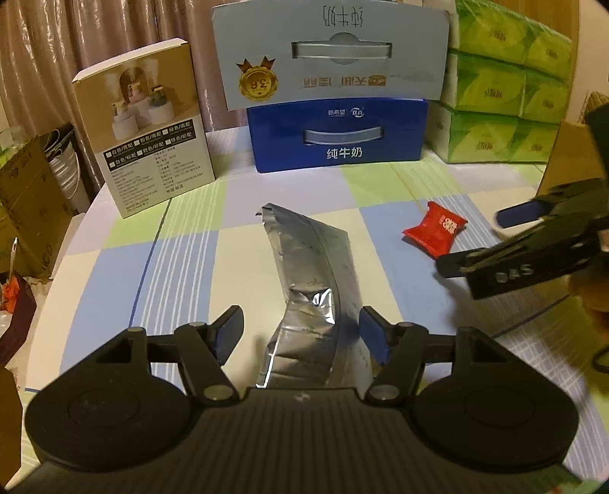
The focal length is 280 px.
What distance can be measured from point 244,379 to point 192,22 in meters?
1.287

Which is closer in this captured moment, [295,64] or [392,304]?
[392,304]

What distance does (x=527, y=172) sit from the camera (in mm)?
347

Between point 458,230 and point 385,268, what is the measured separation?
10.0 cm

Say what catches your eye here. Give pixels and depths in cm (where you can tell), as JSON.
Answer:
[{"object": "silver foil pouch", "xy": [316, 293]}, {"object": "pale blue carton", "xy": [331, 53], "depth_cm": 25.9}, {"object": "white-and-tan product box", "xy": [149, 129], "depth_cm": 26.1}, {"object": "blue milk carton", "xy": [337, 137], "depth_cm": 33.2}]

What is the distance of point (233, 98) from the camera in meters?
0.282

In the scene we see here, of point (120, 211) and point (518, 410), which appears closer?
point (518, 410)

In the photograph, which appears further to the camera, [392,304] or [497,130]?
[497,130]

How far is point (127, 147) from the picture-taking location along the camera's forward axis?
258 millimetres

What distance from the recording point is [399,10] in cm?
22.4

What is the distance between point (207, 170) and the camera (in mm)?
334

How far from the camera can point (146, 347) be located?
7.7 cm

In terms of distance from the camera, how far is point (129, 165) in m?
0.271

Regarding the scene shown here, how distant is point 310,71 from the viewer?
27.2cm

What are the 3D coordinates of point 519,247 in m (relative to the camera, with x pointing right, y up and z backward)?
(0.126, -0.003, -0.130)

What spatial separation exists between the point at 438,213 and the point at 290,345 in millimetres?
206

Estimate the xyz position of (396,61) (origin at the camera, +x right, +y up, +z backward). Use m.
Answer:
(0.110, 0.213, -0.270)

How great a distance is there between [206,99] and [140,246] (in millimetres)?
973
